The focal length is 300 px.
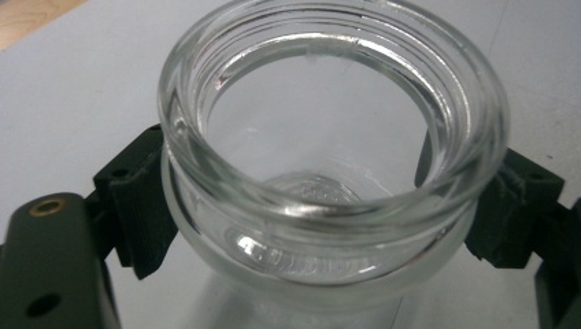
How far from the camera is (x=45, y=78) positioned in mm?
194

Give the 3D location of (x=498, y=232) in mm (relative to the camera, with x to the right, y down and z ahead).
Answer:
(53, 17, 76)

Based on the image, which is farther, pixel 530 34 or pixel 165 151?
pixel 530 34

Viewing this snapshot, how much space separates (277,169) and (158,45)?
134 millimetres

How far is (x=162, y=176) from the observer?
0.082 metres

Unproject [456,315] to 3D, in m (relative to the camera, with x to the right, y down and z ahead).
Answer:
(0.070, 0.064, 0.124)

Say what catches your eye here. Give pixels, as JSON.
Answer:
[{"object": "jar", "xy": [329, 206]}]

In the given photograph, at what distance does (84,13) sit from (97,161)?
0.147 m

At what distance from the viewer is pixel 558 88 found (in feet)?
0.640

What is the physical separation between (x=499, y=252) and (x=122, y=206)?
0.096 meters

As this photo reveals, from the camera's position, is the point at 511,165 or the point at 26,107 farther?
the point at 26,107

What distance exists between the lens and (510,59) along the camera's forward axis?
0.688ft

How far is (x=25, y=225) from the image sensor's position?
0.062 meters

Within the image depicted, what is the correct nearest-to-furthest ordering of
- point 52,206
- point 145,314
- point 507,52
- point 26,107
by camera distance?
point 52,206 → point 145,314 → point 26,107 → point 507,52

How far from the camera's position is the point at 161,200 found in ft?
0.267

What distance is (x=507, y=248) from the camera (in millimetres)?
76

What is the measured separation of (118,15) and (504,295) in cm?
30.4

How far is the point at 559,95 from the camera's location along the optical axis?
19.2 centimetres
